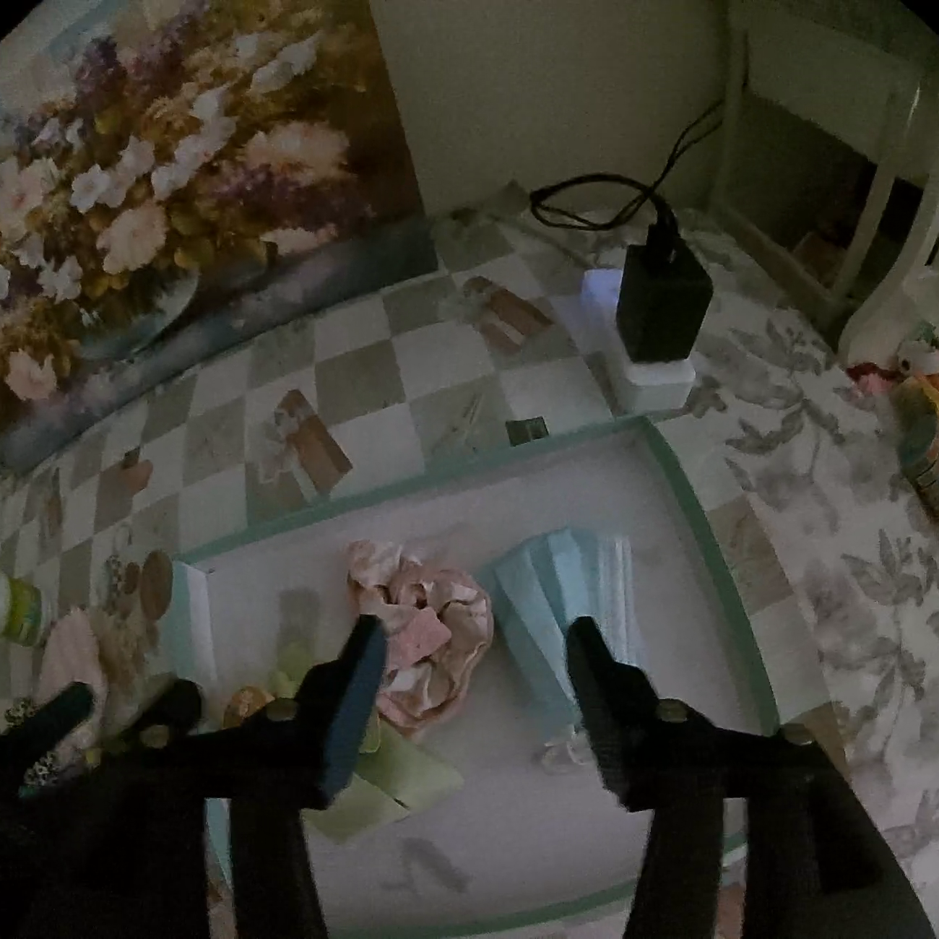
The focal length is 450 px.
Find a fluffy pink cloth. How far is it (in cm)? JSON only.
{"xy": [433, 611], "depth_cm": 20.2}
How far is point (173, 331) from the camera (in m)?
0.32
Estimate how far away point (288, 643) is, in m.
0.23
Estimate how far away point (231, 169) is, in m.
0.23
